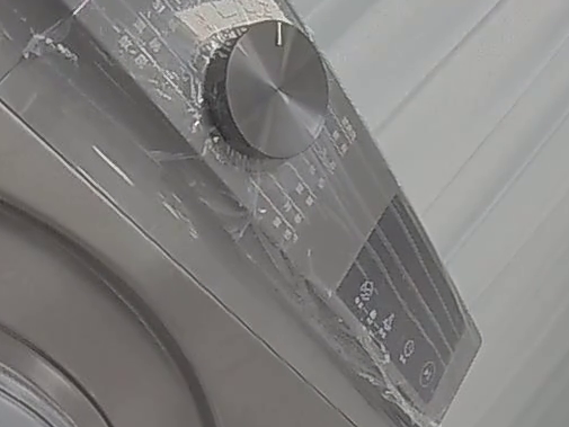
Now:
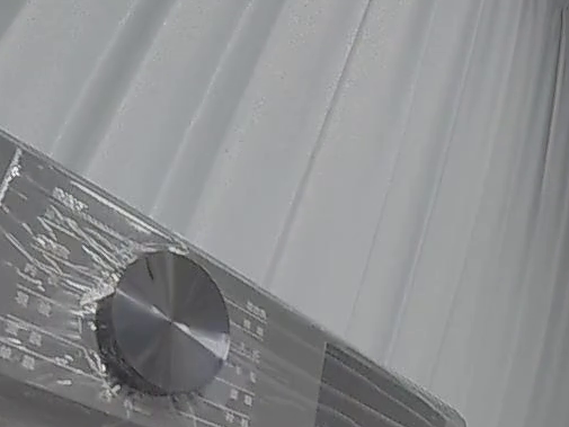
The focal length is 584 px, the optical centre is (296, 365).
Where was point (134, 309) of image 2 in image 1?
[249, 66]
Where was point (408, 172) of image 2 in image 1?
[515, 127]
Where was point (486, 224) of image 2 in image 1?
[565, 211]
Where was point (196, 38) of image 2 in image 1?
out of view
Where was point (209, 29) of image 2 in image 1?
out of view
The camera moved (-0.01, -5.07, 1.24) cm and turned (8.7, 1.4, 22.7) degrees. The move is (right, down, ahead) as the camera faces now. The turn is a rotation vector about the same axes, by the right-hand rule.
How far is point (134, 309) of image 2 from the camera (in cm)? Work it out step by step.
Match in image 1: (249, 66)
Lens distortion: too large to triangulate
Depth ≈ 22.4 cm
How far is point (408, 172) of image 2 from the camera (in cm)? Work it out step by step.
Match in image 1: (515, 127)
Lens distortion: too large to triangulate
Depth ≈ 130.2 cm
